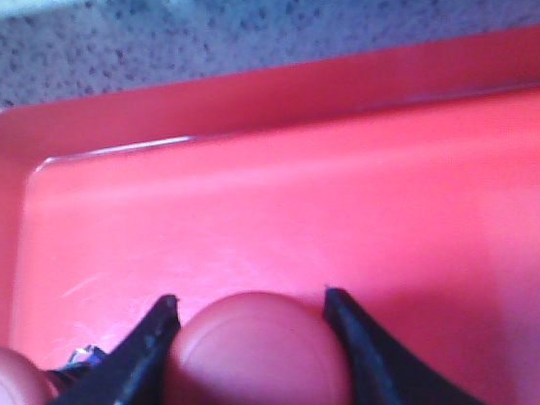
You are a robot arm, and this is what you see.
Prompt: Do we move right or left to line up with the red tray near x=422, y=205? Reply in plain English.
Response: To center on the red tray, the arm must translate right.

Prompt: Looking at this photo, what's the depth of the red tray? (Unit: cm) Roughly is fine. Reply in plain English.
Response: The red tray sits 17 cm from the camera.

